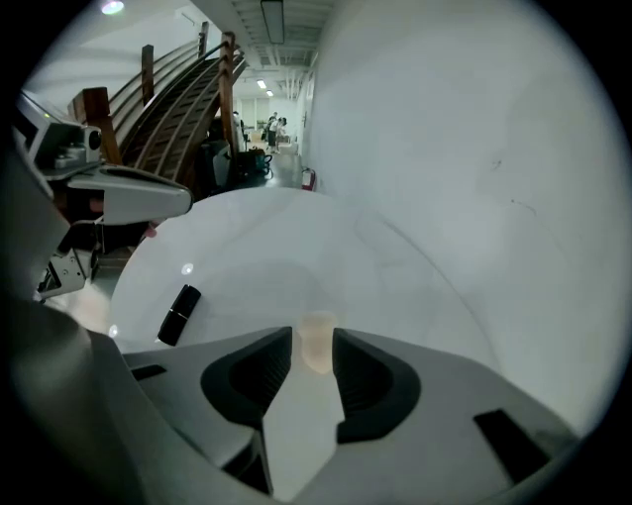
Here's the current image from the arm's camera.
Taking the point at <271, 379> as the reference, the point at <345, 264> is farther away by 15.5 cm.
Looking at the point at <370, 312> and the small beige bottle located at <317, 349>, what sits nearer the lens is the small beige bottle located at <317, 349>.
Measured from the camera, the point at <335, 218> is 31.0 cm away.
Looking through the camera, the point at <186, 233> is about 23.5 cm away.
